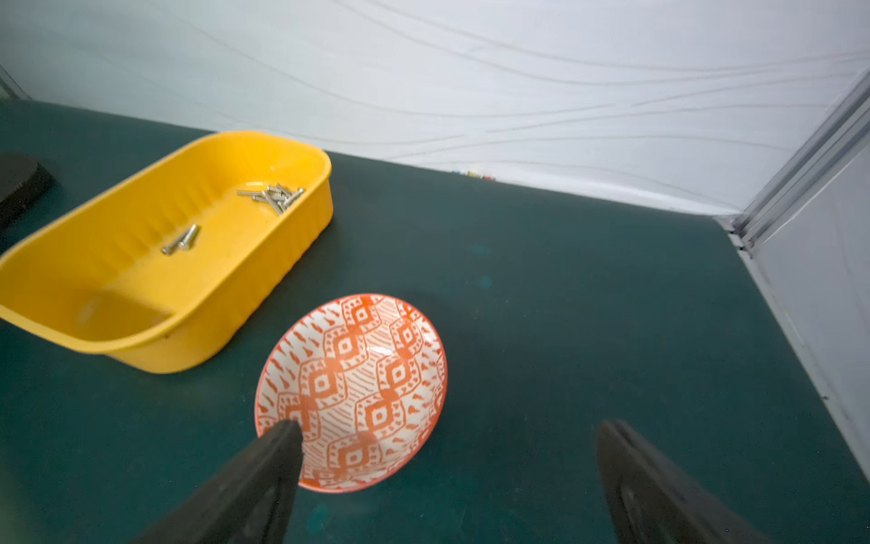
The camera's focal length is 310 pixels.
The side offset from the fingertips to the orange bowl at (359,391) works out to 6.6 centimeters to the left.
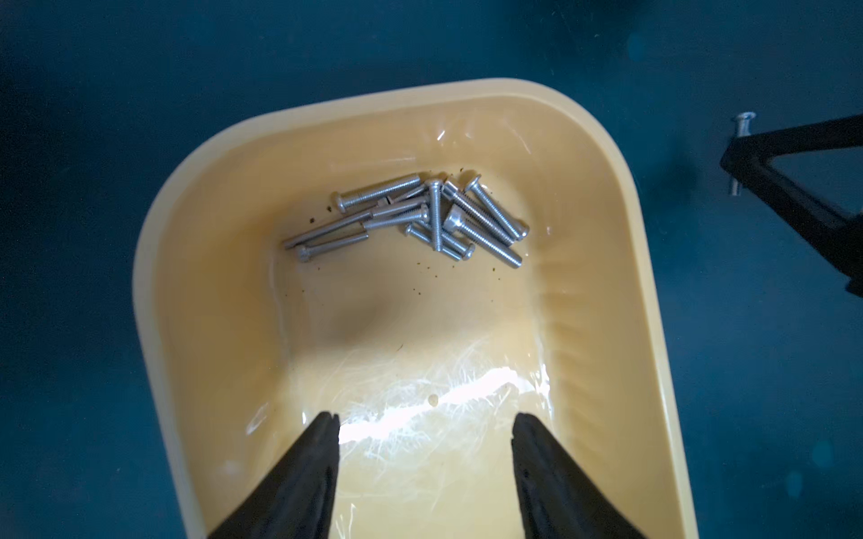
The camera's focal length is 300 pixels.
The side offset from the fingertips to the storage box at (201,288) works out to 7.7 centimeters to the left.
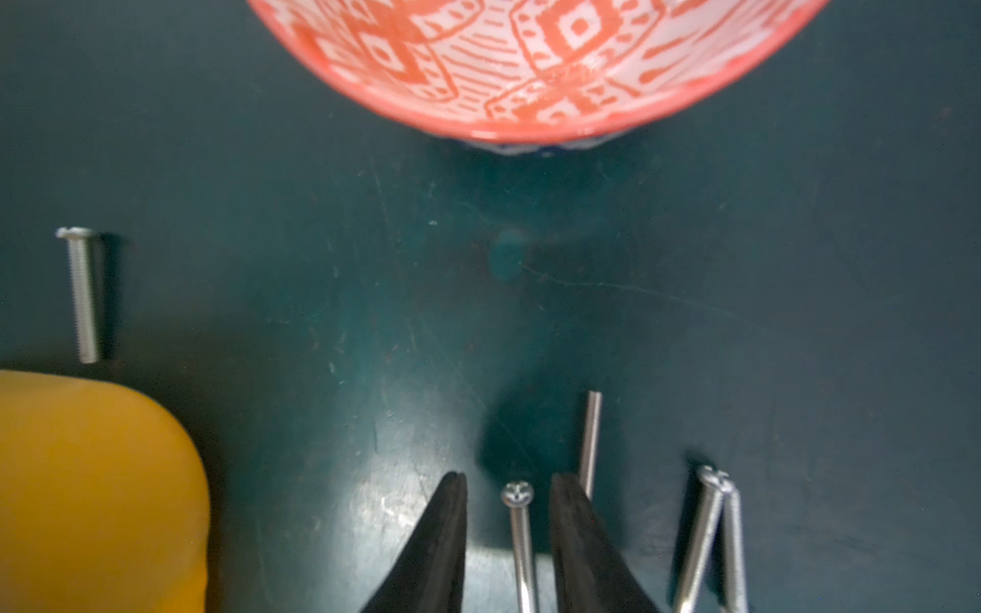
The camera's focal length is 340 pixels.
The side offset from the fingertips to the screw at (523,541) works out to 0.7 centimeters to the right.
